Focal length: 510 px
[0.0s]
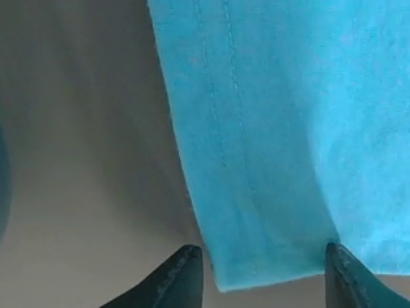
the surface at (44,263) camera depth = 0.18 m
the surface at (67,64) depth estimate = 0.13 m
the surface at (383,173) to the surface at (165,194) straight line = 0.06 m
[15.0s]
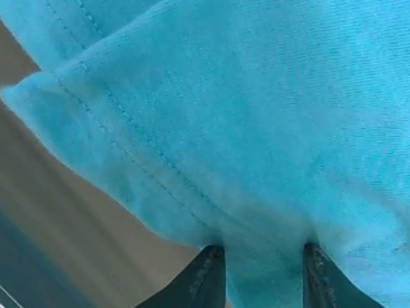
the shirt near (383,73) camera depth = 0.11 m
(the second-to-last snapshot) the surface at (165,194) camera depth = 0.15 m
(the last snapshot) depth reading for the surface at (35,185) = 0.17 m
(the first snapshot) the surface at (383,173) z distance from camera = 0.13 m
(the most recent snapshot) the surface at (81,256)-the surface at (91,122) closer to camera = the surface at (91,122)
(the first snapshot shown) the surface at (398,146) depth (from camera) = 0.12 m
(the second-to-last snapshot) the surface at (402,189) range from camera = 0.13 m
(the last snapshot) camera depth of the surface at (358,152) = 0.12 m
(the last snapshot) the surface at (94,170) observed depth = 0.13 m
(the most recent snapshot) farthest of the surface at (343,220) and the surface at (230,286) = the surface at (230,286)
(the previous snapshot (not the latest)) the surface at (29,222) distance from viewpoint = 0.17 m
